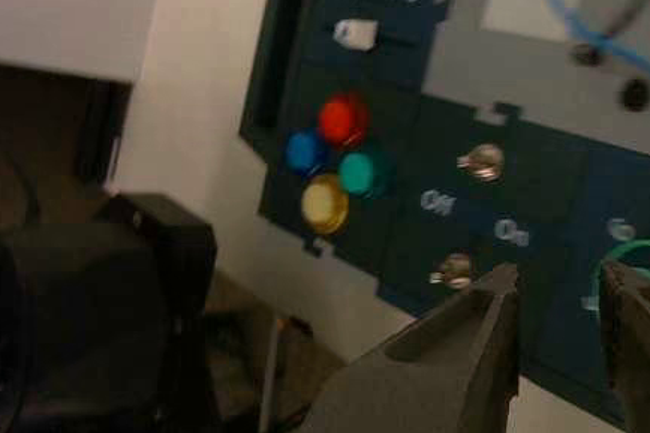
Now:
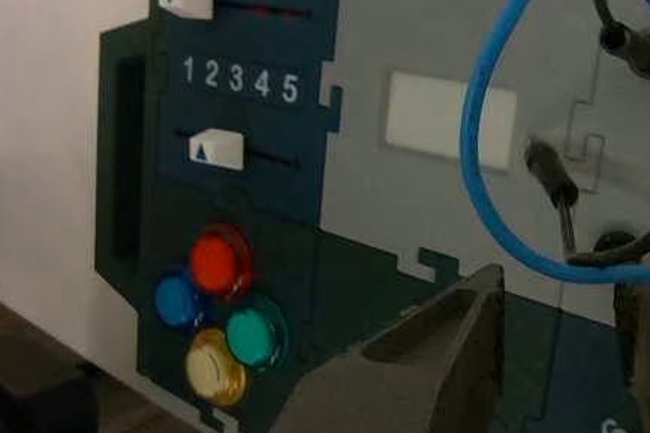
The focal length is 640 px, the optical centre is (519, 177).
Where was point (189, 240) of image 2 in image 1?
[320, 106]
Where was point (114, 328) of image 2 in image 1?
[221, 224]
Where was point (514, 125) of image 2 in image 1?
[577, 11]
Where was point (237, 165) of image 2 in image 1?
[369, 45]
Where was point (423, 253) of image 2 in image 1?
[497, 106]
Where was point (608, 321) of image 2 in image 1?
[625, 145]
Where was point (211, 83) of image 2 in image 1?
out of view
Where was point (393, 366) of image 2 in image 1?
on the gripper
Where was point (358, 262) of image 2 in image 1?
[448, 116]
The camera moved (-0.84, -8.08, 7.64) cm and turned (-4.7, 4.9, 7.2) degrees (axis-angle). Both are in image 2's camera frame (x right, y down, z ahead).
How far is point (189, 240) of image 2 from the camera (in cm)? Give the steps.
In image 1: (320, 106)
Lens distortion: small
With the camera's turn undone = (320, 106) rotated by (4.7, -4.9, -7.2) degrees = (245, 80)
Parallax in y = 80 - 240 = -160 px
Pixels from centre = 80 - 177 = -97 px
Depth = (focal length · move down - pixels from centre · move ahead) / parallax = (640 · (-8.08) - (-97) · 7.64) / (-160) = (-5171.2 - (-741.08)) / (-160) = -4430.12 / (-160) = 27.7 cm
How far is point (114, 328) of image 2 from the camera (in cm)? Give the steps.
In image 1: (221, 224)
Lens distortion: small
With the camera's turn undone = (221, 224) rotated by (4.7, -4.9, -7.2) degrees = (159, 214)
Parallax in y = 214 - 328 = -114 px
Pixels from centre = 214 - 177 = 37 px
Depth = (focal length · move down - pixels from centre · move ahead) / parallax = (640 · (-8.08) - 37 · 7.64) / (-114) = (-5171.2 - 282.68) / (-114) = -5453.88 / (-114) = 47.8 cm
